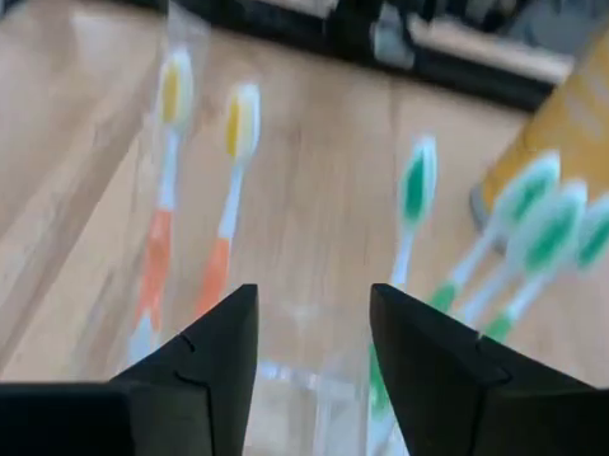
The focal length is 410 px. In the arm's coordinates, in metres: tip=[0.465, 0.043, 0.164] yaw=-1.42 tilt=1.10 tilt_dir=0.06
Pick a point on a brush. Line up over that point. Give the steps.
Brush: pixel (211, 292)
Going straight down, the gripper lands at: (238, 448)
Error right in the picture: about -0.025 m
Error up in the picture: about 0.092 m
Picture right, in the arm's axes = (cos(yaw), sin(yaw)) = (cos(-1.42), sin(-1.42)) = (0.150, -0.989)
Picture up, in the arm's axes = (-sin(yaw), cos(yaw)) = (0.989, 0.150)
Move = error right * picture right + error up * picture up = -0.025 * (0.150, -0.989) + 0.092 * (0.989, 0.150) = (0.087, 0.039) m
Goal = tip + move = (0.465, 0.043) + (0.087, 0.039) = (0.552, 0.082) m
Distance to move = sqrt(0.087^2 + 0.039^2) = 0.095 m
Lined up before the move (within 0.02 m)? 0.095 >= 0.02, so no
